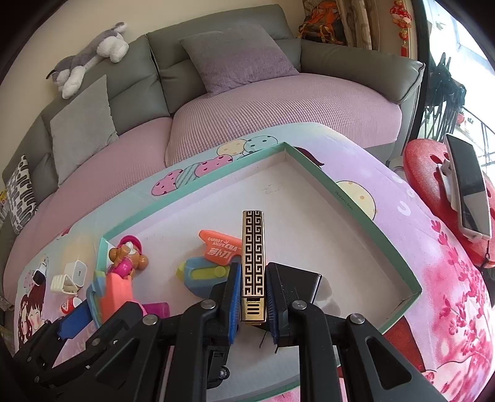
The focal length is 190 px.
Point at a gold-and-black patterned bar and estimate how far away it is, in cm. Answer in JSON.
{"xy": [253, 313], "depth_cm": 10.3}
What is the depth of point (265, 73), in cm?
59.8
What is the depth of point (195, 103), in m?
0.62
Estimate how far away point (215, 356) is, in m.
0.11
